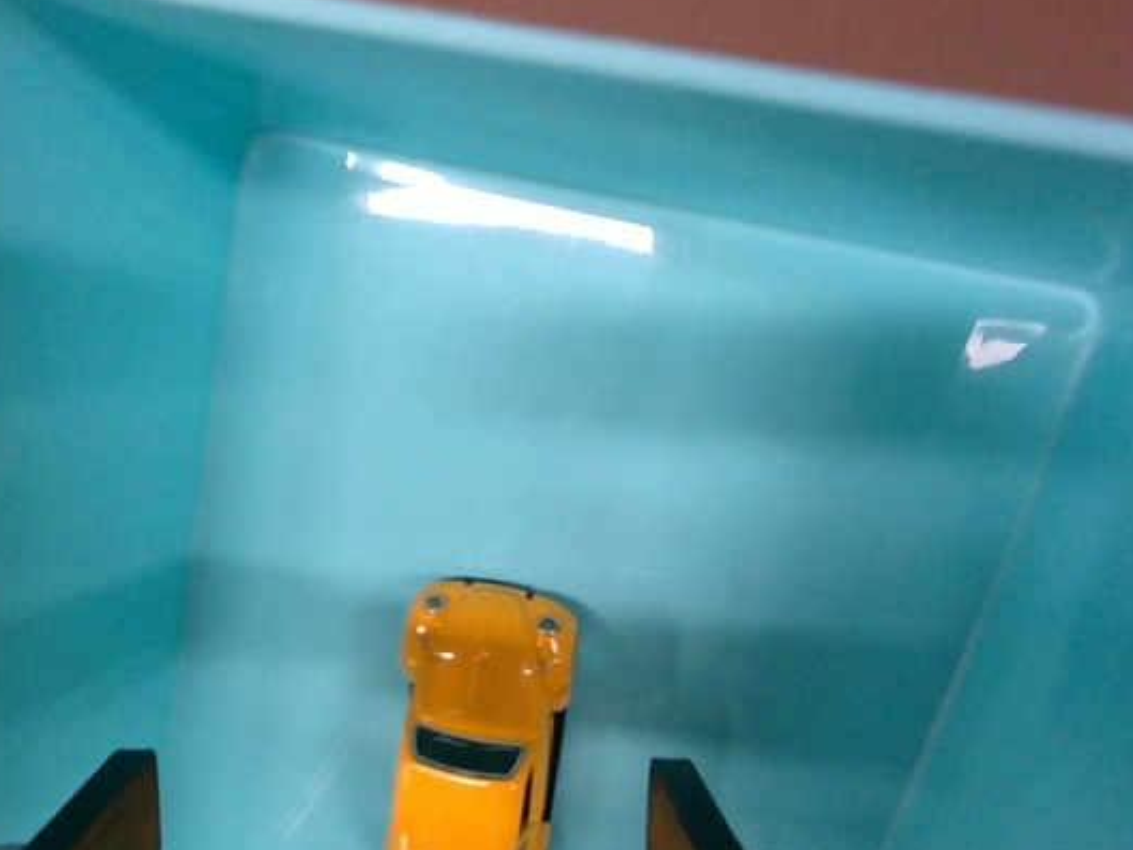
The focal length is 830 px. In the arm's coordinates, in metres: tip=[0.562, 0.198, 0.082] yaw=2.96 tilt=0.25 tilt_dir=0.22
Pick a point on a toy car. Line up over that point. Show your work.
Toy car: at (479, 778)
Where the gripper would land: (467, 687)
Offset right in the image ~ 0.004 m
Offset up in the image ~ -0.022 m
Image right, in the arm's axes = (cos(yaw), sin(yaw)) = (cos(2.96), sin(2.96)) = (-0.984, 0.181)
Image up, in the arm's axes = (-sin(yaw), cos(yaw)) = (-0.181, -0.984)
Move = offset right * image right + offset up * image up = 0.004 * (-0.984, 0.181) + (-0.022) * (-0.181, -0.984) = (0.000, 0.022) m
Target = tip + move = (0.562, 0.198) + (0.000, 0.022) = (0.562, 0.220) m
Length of the move = sqrt(0.000**2 + 0.022**2) = 0.022 m
Lined up to begin with (within 0.02 m)? 0.022 >= 0.02, so no
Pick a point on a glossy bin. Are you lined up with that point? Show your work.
Glossy bin: at (65, 396)
Where the gripper would land: (467, 687)
Offset right in the image ~ -0.087 m
Offset up in the image ~ 0.079 m
Image right, in the arm's axes = (cos(yaw), sin(yaw)) = (cos(2.96), sin(2.96)) = (-0.984, 0.181)
Image up, in the arm's axes = (-sin(yaw), cos(yaw)) = (-0.181, -0.984)
Move = offset right * image right + offset up * image up = -0.087 * (-0.984, 0.181) + 0.079 * (-0.181, -0.984) = (0.071, -0.093) m
Target = tip + move = (0.562, 0.198) + (0.071, -0.093) = (0.633, 0.105) m
Length of the move = sqrt(0.071**2 + (-0.093)**2) = 0.117 m
Lined up (within 0.02 m)? 0.117 >= 0.02, so no
